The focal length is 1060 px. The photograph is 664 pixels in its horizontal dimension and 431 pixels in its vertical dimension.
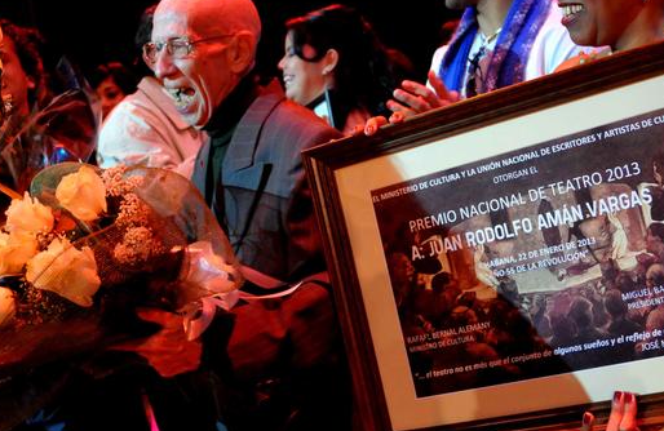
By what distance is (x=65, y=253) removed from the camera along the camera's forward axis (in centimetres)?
179

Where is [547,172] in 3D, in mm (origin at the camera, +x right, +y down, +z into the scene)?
(368, -74, 1812)

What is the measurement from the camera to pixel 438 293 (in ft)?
6.24

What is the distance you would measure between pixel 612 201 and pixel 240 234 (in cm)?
106

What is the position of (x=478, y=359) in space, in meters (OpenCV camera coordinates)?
(0.26, 0.25, 1.87)

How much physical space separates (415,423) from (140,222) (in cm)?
62

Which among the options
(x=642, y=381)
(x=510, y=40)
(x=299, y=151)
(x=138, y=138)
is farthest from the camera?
(x=138, y=138)

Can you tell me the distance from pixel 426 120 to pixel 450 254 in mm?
246

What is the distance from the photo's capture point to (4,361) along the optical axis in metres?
1.83

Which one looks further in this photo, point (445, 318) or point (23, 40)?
point (23, 40)

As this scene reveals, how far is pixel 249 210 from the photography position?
2.57 meters

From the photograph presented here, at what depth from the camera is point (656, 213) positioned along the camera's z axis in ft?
5.65

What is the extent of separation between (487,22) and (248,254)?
1.21 metres

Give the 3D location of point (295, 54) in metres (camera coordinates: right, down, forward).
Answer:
(-0.13, -0.59, 3.87)

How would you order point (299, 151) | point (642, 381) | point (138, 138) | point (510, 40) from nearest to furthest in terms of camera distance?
point (642, 381)
point (299, 151)
point (510, 40)
point (138, 138)

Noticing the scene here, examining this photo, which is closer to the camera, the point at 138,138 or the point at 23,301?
the point at 23,301

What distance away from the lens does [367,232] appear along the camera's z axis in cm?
198

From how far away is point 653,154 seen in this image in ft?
5.66

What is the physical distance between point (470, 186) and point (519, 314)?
0.79 ft

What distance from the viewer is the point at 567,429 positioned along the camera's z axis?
1.79 m

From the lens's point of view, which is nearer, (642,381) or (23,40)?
(642,381)

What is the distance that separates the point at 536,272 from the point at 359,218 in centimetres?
36

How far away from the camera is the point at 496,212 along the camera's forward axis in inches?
72.7
